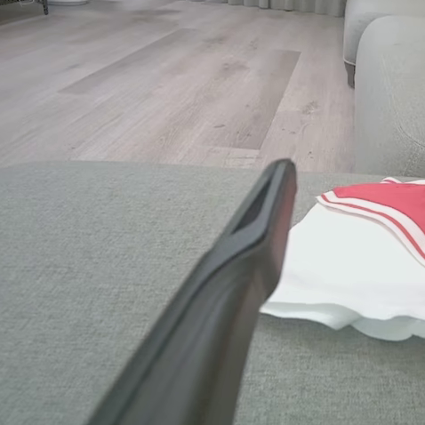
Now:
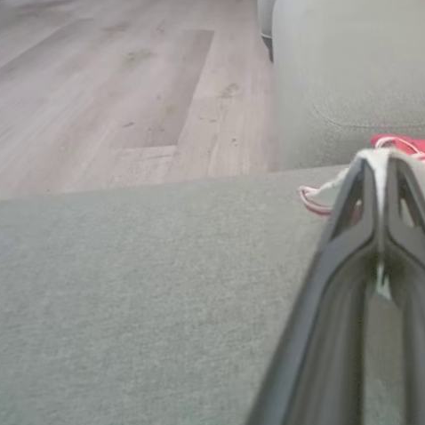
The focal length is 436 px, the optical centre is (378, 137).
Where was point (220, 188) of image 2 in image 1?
[331, 178]
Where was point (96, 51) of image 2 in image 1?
[196, 57]
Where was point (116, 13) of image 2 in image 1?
[215, 27]
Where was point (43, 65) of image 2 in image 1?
[150, 64]
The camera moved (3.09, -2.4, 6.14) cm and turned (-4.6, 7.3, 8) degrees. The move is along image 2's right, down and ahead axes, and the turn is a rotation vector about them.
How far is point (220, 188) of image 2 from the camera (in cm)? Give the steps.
Same point in image 1: (331, 178)
Lens distortion: small
With the camera's turn undone = (331, 178) rotated by (4.6, -7.3, -8) degrees = (278, 154)
Shift in x = 278 - 220 = 58 px
Pixels from centre = 278 - 378 = -100 px
Depth = (focal length * move right - pixels from centre * move ahead) / shift = (436 * 3.09 - (-100) * 6.14) / 58 = (1347.24 - (-614)) / 58 = 1961.24 / 58 = 33.8 cm
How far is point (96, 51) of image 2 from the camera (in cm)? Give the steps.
Same point in image 1: (196, 57)
Lens distortion: too large to triangulate
Depth by eye ~ 174.7 cm
